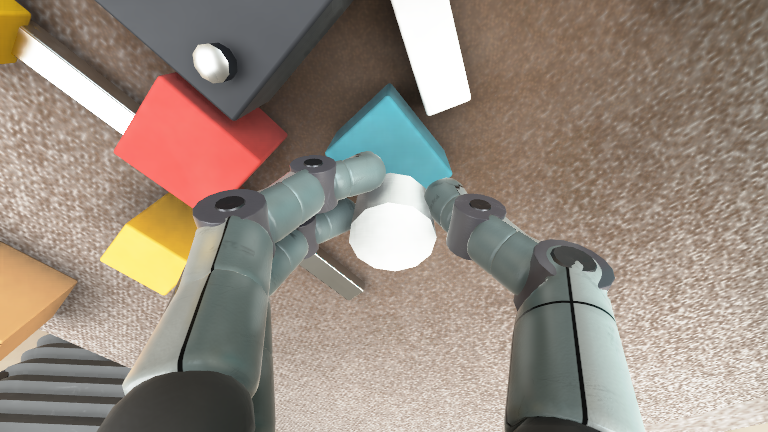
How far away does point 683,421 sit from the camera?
40.7 centimetres

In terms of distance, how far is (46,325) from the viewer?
0.344m

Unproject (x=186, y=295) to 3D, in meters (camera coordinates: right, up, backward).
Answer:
(-0.036, -0.015, -0.053)

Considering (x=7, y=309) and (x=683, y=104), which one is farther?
(x=7, y=309)

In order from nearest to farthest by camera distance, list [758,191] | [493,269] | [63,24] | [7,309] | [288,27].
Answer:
[493,269] < [288,27] < [63,24] < [758,191] < [7,309]

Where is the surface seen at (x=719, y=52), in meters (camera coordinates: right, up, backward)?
(0.192, 0.094, -0.167)

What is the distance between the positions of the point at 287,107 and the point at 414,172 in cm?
9.7

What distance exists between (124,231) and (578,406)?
0.252m

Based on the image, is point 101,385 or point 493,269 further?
point 101,385

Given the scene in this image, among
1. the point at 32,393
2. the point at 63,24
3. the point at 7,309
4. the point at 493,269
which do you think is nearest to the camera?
the point at 493,269

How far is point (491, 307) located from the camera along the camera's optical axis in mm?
294

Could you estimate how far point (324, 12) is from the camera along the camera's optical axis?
12.6 cm

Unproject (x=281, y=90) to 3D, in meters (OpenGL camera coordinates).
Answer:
(-0.066, 0.081, -0.188)

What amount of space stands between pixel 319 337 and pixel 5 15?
1.082 feet

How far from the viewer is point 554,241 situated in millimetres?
87

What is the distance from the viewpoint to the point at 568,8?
0.159 metres

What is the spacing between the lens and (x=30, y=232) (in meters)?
0.264

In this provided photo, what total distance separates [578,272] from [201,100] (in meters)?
0.182

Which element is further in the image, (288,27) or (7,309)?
(7,309)

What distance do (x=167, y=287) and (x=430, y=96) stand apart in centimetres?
23.5

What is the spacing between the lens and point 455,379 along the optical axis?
0.371 metres

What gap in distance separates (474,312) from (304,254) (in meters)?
0.240

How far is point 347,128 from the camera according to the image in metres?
0.170
